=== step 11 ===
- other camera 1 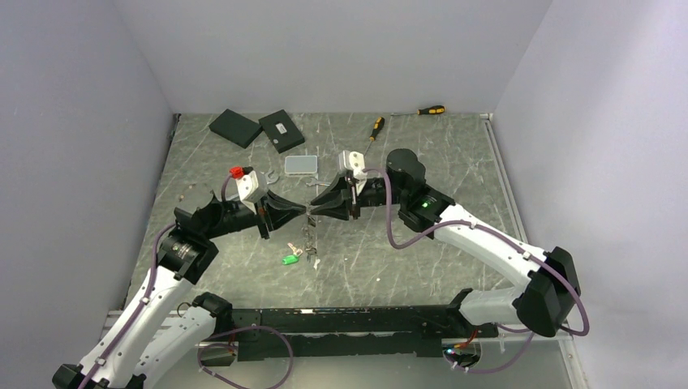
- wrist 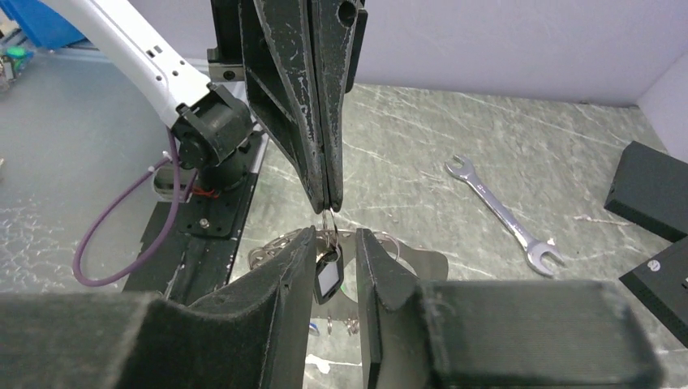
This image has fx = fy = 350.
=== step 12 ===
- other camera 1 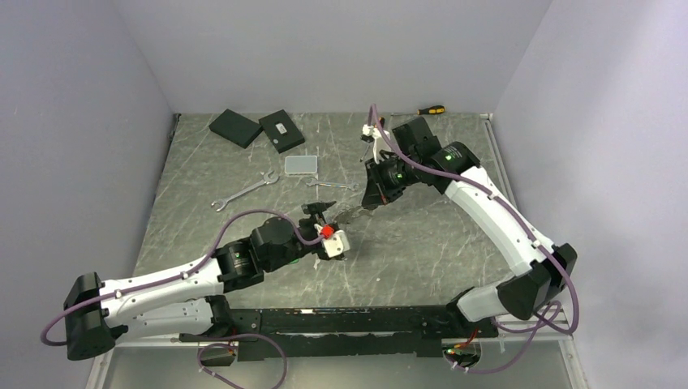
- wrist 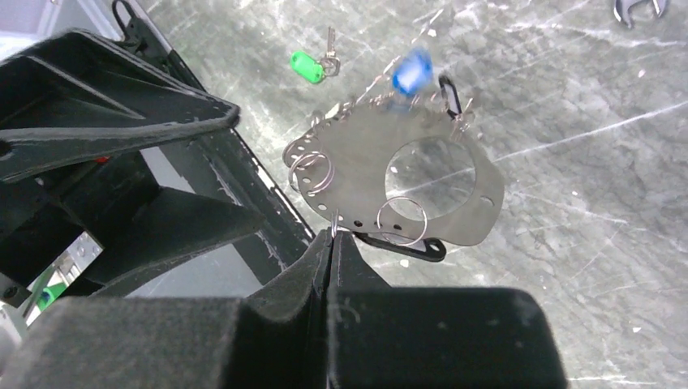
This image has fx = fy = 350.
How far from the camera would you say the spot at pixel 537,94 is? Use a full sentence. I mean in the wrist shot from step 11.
In camera coordinates, the spot at pixel 537,94 has a depth of 28.4in.
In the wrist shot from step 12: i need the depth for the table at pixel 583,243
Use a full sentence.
The table at pixel 583,243 appears at a camera distance of 12.6in.
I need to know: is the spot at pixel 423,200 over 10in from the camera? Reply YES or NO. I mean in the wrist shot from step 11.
YES
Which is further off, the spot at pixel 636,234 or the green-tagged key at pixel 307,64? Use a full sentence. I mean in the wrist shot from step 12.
Between the spot at pixel 636,234 and the green-tagged key at pixel 307,64, the greater distance from the camera belongs to the green-tagged key at pixel 307,64.
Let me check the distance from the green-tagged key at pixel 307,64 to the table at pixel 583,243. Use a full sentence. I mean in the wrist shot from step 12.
The distance from the green-tagged key at pixel 307,64 to the table at pixel 583,243 is 13.3in.
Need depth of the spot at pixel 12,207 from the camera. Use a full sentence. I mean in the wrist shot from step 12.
The range from the camera to the spot at pixel 12,207 is 5.9in.
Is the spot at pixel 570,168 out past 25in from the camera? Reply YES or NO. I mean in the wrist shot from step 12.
NO
